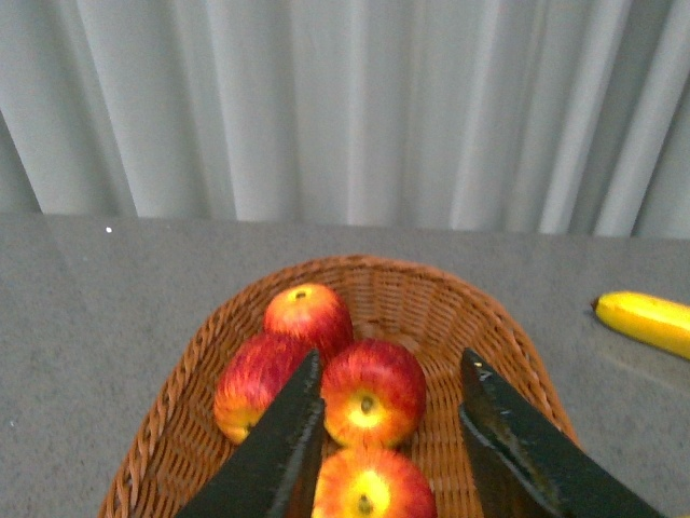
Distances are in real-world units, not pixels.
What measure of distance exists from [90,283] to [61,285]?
30mm

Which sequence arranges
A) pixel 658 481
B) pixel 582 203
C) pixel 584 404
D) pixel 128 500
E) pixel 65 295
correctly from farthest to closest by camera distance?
pixel 582 203 > pixel 65 295 > pixel 584 404 > pixel 658 481 > pixel 128 500

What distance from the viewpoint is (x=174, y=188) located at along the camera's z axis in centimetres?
61.2

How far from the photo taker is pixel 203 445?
26.6cm

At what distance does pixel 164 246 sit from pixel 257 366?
35.2cm

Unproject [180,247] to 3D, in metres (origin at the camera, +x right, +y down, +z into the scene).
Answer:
(-0.209, -0.023, 0.548)

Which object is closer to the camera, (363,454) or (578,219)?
(363,454)

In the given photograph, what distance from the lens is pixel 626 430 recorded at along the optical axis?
310 millimetres

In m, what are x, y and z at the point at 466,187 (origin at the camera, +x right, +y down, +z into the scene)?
(0.157, -0.101, 0.554)

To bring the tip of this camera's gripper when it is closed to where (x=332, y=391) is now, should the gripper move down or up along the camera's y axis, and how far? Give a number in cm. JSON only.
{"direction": "down", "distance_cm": 5.4}

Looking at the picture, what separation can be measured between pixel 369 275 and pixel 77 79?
1.642ft

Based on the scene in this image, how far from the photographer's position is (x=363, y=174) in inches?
21.80

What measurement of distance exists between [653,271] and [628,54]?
0.25 metres

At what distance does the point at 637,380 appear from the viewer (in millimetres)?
350

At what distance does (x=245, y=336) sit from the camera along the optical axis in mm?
339

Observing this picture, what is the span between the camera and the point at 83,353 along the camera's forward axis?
15.09 inches

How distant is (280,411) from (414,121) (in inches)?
20.79

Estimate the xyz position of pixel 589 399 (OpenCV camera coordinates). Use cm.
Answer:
(19.2, 10.5, 33.4)

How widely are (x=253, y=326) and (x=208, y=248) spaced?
0.762ft

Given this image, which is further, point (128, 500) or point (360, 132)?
point (360, 132)

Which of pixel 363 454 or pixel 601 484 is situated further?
pixel 363 454

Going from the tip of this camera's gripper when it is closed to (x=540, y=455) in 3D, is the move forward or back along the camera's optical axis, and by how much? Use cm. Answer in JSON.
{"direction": "back", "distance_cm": 3.6}

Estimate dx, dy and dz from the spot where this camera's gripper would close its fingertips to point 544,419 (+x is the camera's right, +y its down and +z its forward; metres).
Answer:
(0.026, 0.005, -0.027)

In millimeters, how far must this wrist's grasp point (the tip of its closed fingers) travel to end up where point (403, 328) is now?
284

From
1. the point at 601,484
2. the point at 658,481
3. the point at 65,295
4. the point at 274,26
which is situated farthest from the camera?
the point at 274,26

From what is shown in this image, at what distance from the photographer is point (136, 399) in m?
0.34

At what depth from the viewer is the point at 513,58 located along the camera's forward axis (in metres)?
0.48
